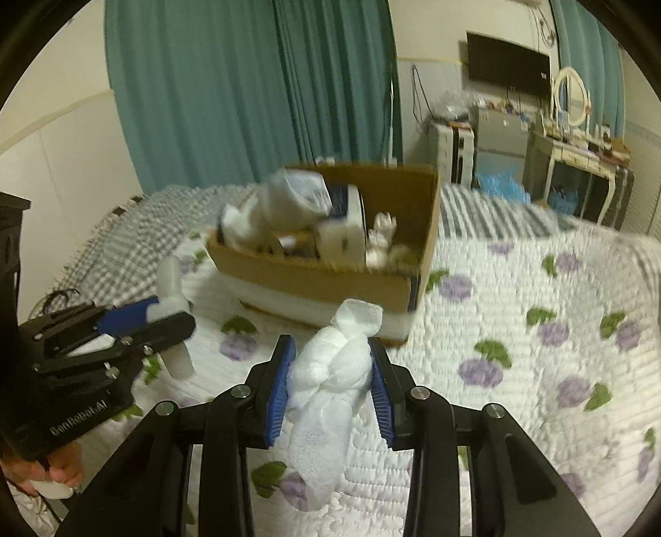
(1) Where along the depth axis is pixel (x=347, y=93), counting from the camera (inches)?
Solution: The depth is 69.7in.
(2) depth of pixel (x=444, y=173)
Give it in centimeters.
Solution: It's roughly 155.4cm from the lens.
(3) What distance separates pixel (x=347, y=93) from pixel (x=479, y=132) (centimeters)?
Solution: 109.9cm
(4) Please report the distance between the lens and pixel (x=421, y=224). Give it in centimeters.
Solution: Around 33.9cm.
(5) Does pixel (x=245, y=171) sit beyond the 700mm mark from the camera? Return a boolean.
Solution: True
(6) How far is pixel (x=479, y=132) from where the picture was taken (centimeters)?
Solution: It's about 131.1cm away.
